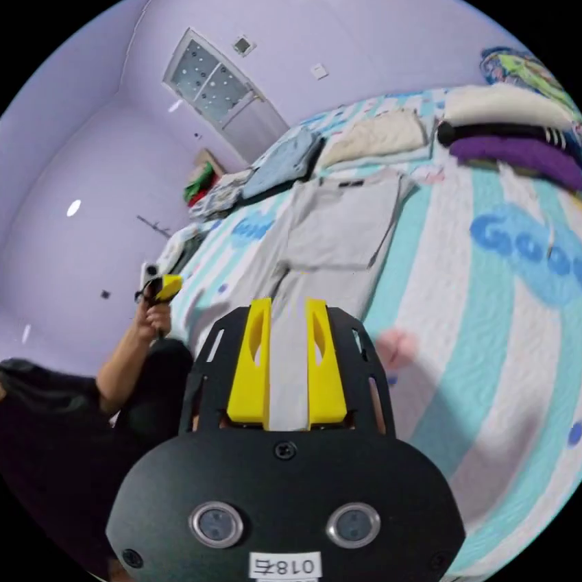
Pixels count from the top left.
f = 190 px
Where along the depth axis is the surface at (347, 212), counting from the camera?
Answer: ~374 mm.
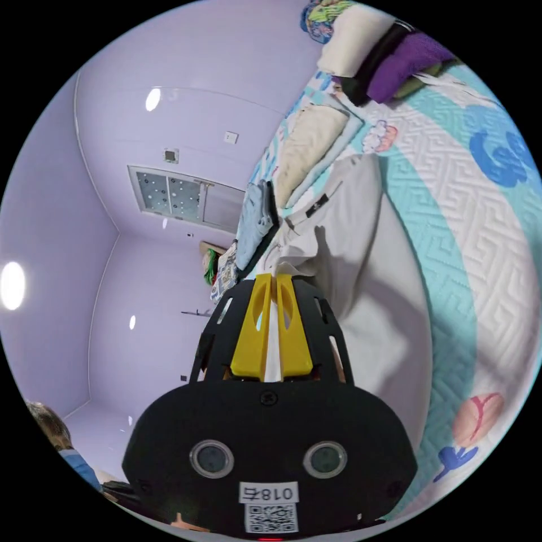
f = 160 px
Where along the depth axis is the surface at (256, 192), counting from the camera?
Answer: ~639 mm.
